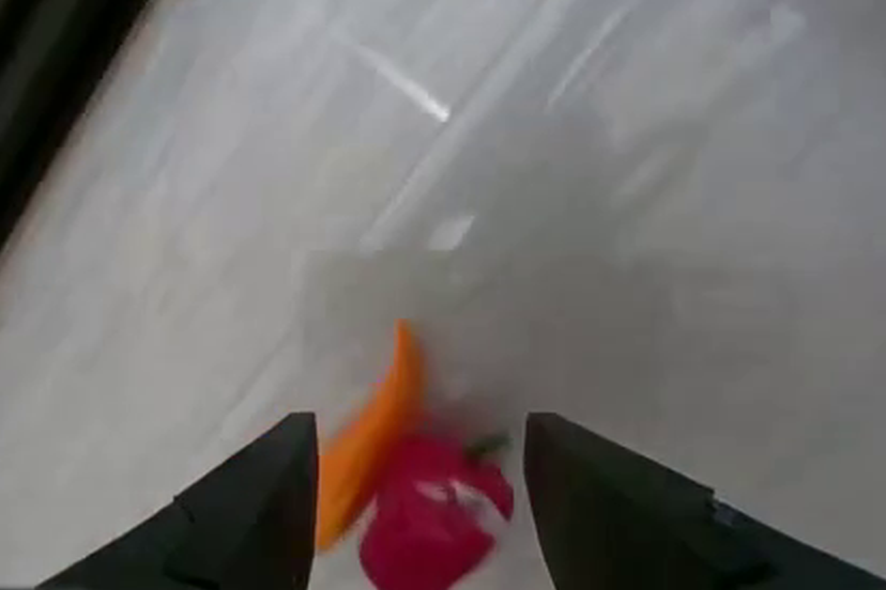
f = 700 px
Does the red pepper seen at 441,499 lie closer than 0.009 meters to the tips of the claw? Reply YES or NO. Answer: NO
